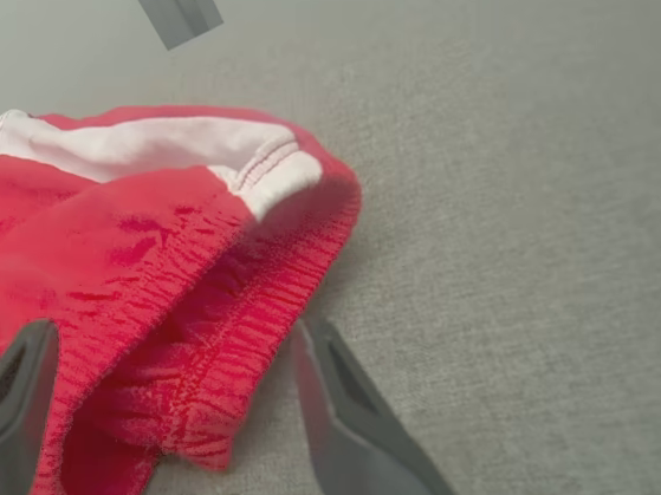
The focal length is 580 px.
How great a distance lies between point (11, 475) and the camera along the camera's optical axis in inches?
2.83

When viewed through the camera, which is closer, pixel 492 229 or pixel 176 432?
pixel 176 432

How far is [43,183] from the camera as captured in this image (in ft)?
0.793

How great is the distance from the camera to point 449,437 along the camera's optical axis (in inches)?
5.28

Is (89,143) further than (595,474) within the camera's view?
Yes

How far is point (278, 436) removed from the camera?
0.145 metres

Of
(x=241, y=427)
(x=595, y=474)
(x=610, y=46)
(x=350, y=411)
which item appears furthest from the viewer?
(x=610, y=46)

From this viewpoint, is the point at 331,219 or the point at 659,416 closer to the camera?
the point at 659,416

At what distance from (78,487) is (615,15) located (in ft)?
0.699

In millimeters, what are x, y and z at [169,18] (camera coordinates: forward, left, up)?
(653, 179, 260)

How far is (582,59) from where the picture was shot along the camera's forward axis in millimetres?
203

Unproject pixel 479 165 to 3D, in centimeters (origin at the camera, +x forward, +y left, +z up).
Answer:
(18.5, -4.0, 2.3)

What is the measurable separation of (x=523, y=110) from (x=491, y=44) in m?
0.043

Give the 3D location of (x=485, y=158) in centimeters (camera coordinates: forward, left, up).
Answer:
(18.7, -4.2, 2.5)

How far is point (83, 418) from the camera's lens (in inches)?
5.34

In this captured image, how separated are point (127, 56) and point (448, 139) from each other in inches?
22.57

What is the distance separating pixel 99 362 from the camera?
0.126 m

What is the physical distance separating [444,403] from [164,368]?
0.064 metres

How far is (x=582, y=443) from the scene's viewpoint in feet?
0.418

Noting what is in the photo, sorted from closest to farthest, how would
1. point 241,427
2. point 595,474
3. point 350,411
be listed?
point 350,411 < point 595,474 < point 241,427

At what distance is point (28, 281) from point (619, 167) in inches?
6.26

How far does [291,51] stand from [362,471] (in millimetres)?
242

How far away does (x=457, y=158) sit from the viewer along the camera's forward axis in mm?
190
